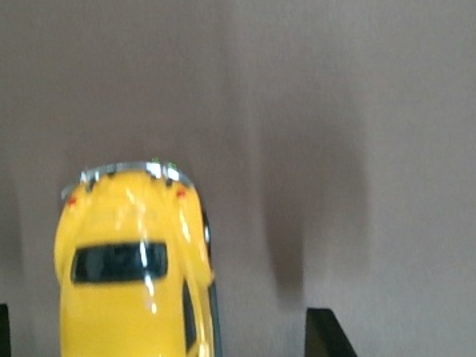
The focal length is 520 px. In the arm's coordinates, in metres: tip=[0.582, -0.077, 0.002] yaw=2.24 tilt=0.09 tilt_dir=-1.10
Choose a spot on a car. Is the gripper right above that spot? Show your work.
Car: at (134, 325)
Where the gripper would land: (162, 320)
Error right in the image ≈ -0.003 m
Error up in the image ≈ 0.012 m
Image right, in the arm's axes = (cos(yaw), sin(yaw)) = (cos(2.24), sin(2.24)) = (-0.620, 0.784)
Image up, in the arm's axes = (-sin(yaw), cos(yaw)) = (-0.784, -0.620)
Move = error right × image right + error up × image up = -0.003 × (-0.620, 0.784) + 0.012 × (-0.784, -0.620) = (-0.008, -0.010) m
Goal = tip + move = (0.582, -0.077) + (-0.008, -0.010) = (0.574, -0.087) m
Length of the move = √((-0.008)² + (-0.010)²) = 0.013 m
Lined up (within 0.02 m)? 0.013 < 0.02, so yes
